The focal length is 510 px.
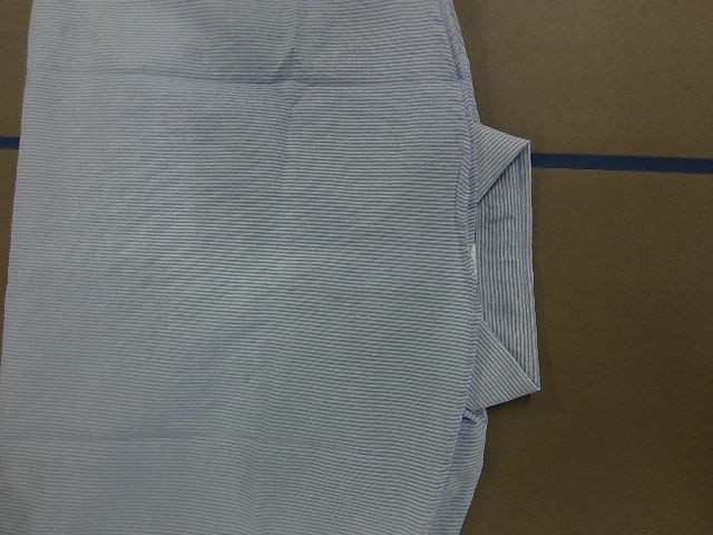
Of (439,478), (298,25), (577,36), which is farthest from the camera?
(298,25)

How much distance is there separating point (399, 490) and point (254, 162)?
24.6cm

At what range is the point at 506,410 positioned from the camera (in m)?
0.344

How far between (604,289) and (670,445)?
0.349 feet

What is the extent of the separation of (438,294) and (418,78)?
5.96 inches

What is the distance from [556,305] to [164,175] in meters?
0.296

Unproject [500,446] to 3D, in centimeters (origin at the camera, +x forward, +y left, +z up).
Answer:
(34.2, -9.5, -12.0)

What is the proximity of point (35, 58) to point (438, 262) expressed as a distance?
35.8 centimetres

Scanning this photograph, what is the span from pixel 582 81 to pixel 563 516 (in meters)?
0.288

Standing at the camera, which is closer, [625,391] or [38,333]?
[625,391]

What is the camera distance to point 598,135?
13.61 inches

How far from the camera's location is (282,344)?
0.358m

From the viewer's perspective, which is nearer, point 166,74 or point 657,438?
point 657,438

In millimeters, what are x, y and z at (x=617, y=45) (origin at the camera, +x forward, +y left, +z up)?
(348, -176, 149)

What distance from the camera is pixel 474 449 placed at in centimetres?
34.1

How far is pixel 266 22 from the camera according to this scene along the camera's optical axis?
381mm

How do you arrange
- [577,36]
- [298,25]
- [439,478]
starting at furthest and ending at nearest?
[298,25] > [577,36] > [439,478]

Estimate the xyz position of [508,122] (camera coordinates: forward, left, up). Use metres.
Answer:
(0.355, -0.104, 0.099)

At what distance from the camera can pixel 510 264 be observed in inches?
13.69

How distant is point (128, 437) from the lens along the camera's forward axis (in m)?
0.367

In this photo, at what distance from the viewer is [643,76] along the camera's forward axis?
34.4 centimetres

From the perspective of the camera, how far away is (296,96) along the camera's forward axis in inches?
14.79

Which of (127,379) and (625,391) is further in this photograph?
(127,379)
